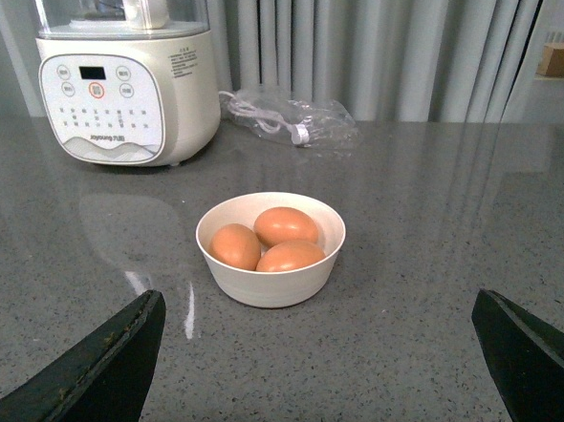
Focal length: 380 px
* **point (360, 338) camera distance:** 0.267 m
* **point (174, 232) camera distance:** 0.386 m
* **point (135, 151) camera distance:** 0.478 m
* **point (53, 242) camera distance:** 0.371 m
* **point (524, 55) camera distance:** 0.664 m
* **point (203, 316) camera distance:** 0.286 m
